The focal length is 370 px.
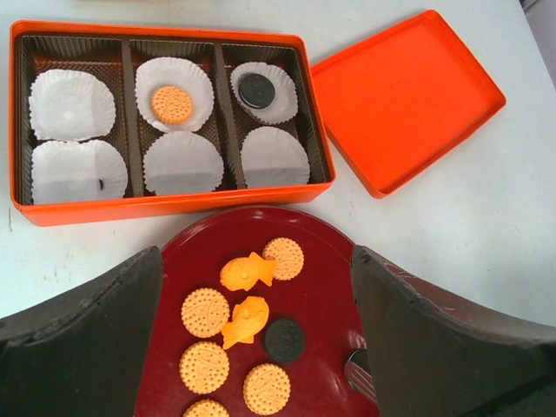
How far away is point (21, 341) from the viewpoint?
59 mm

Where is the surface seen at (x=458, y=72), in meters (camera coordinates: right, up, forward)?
(0.295, 0.223, 0.624)

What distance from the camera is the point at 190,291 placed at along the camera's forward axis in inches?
15.12

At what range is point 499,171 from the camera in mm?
588

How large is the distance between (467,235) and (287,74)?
0.33 metres

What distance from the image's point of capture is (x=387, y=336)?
4.28 inches

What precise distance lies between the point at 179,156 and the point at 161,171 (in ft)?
0.09

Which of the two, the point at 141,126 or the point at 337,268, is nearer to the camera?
the point at 141,126

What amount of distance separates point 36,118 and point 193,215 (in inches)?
7.39

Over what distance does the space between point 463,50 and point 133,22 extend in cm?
51.7

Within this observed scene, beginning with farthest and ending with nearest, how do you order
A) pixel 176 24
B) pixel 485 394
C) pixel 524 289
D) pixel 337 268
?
pixel 524 289, pixel 176 24, pixel 337 268, pixel 485 394

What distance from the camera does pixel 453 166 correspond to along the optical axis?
560 millimetres

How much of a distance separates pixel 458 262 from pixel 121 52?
0.50 meters

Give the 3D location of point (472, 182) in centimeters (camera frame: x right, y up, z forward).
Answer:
(28.6, 3.9, 56.4)

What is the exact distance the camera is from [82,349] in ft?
0.26

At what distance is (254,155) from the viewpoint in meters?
0.45

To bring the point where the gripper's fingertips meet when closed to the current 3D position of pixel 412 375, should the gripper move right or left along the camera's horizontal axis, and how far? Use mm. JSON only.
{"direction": "right", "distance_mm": 41}

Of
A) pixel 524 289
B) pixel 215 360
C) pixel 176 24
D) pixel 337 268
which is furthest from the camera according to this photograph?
pixel 524 289

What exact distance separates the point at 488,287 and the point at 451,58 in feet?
1.22

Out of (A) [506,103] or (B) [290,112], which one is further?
(A) [506,103]

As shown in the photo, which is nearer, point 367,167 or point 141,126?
point 141,126

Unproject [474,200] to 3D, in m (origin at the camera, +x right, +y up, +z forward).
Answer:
(0.285, 0.012, 0.555)

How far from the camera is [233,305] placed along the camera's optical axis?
0.39 m

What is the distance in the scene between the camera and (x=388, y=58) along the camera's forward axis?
22.99 inches

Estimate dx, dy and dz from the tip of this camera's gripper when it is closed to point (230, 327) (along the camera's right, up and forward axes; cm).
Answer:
(-4.0, -10.4, 23.0)

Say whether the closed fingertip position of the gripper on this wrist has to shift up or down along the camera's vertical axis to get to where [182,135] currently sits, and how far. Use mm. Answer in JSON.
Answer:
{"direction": "up", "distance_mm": 101}

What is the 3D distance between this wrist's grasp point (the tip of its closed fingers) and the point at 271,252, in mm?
270
